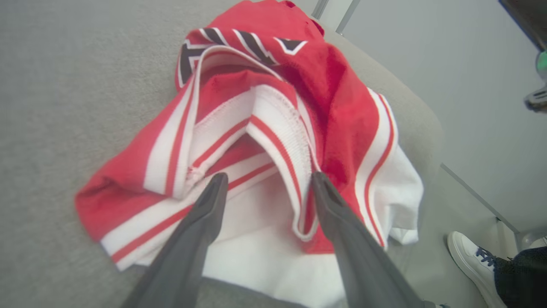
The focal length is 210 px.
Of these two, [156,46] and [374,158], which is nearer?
[374,158]

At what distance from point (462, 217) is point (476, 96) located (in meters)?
0.54

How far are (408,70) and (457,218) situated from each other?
0.69m

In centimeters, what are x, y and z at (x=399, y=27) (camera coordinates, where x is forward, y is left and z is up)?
(82.7, -50.0, 47.4)

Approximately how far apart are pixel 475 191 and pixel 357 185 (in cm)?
129.3

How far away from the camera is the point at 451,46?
0.77 meters

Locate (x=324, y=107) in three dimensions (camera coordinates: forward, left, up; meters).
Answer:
(0.122, -0.030, 0.023)

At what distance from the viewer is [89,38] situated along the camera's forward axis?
0.542ft

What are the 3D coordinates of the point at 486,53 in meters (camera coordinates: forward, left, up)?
(0.721, -0.764, 0.334)

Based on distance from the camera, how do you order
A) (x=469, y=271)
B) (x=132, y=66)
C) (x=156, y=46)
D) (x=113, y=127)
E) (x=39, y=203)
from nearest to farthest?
(x=39, y=203)
(x=113, y=127)
(x=132, y=66)
(x=156, y=46)
(x=469, y=271)

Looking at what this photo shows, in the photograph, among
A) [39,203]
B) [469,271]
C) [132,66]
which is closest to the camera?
[39,203]

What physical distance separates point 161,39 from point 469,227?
1.30 m

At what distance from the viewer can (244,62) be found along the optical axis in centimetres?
12.1

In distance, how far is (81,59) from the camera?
0.14 meters

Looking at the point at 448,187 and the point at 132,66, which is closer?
the point at 132,66

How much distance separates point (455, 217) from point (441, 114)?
464mm

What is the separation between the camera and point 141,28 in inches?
7.97

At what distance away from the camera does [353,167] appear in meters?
0.12

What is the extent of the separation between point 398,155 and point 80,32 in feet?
0.84

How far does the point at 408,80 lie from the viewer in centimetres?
89.9

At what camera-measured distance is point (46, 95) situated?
11.9 cm

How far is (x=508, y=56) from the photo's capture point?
0.69 meters

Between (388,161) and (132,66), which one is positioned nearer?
(388,161)
